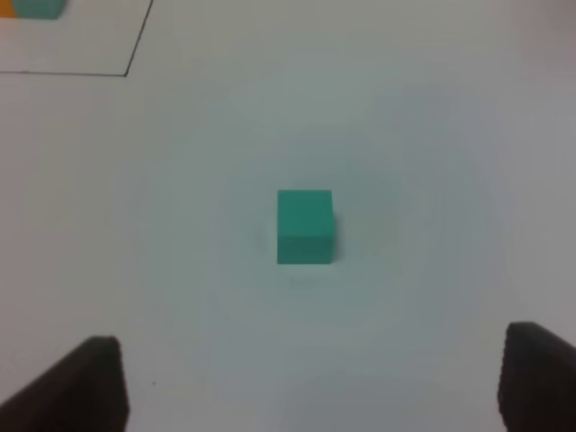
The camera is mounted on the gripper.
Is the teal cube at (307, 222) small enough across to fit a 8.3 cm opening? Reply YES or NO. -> YES
